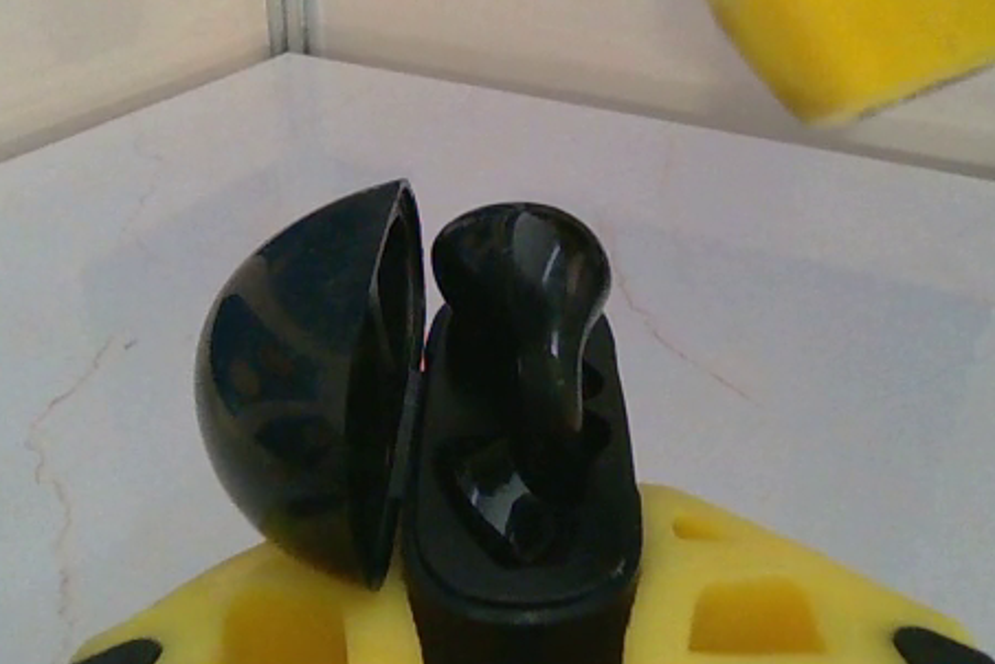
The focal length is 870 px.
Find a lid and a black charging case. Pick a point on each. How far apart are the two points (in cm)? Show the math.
Lid: at (302, 399), depth: about 6.3 cm
Black charging case: at (521, 572), depth: about 6.6 cm
Offset across the image: about 2.1 cm
Depth offset = 6.6 - 6.3 = 0.3 cm
Straight-line distance = sqrt(offset across the image^2 + depth offset^2) = sqrt(2.1^2 + 0.3^2) = 2.1 cm
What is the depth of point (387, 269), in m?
0.08
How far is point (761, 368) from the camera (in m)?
0.39
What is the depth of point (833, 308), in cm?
43.1
